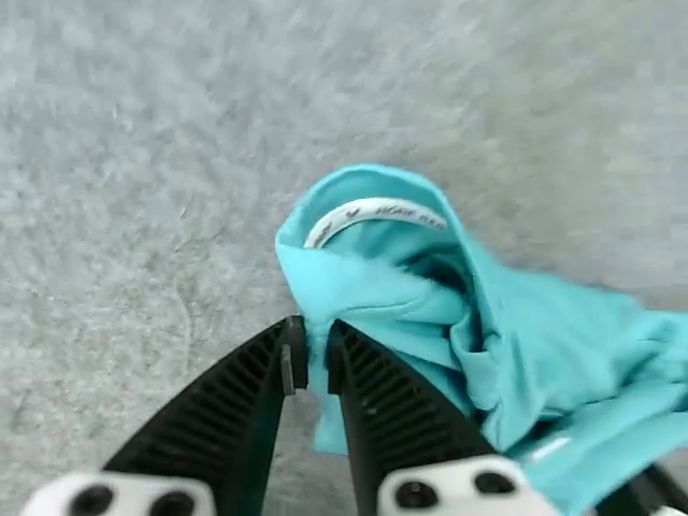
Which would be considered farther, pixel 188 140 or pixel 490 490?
pixel 188 140

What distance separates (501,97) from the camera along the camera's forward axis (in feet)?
0.626

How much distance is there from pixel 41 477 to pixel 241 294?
0.340 ft

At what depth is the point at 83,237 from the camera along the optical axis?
172mm

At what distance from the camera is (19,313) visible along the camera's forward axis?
17.3cm

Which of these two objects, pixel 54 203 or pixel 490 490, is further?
pixel 54 203

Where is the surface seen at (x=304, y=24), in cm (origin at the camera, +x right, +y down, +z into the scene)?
(-0.9, -7.9, 17.0)

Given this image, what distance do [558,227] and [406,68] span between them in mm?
94

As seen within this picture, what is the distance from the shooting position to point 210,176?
0.176 m

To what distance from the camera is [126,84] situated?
0.537ft

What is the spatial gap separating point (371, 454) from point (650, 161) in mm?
194

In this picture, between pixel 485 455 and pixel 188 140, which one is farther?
pixel 188 140

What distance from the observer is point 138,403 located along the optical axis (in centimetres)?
18.8

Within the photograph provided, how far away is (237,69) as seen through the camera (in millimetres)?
169

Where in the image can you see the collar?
(376, 211)

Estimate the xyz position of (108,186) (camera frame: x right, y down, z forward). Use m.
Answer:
(-0.077, -0.023, 0.170)

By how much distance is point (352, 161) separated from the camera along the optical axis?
185mm

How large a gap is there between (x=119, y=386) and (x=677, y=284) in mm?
247
